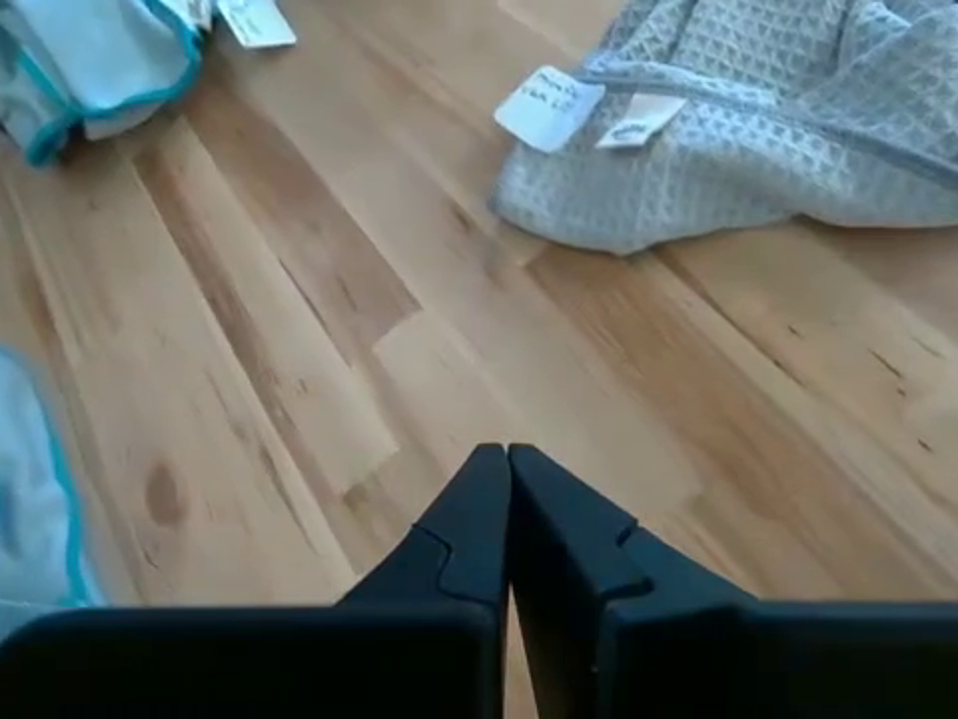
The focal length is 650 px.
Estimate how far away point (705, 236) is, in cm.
26.3
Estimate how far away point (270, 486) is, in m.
0.290
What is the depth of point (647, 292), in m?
0.263
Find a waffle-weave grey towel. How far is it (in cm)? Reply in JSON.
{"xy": [881, 112], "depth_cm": 22.6}
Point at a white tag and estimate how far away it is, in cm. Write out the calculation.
Position in the image: (543, 112)
Edges: (519, 138), (575, 81)
Size in the image = √((575 − 519)² + (138 − 81)²) = 80 px
Actual size ≈ 3.5 cm
Distance = focal length × actual size ÷ size in the image = 650 × 3.5 ÷ 80 = 28.4 cm
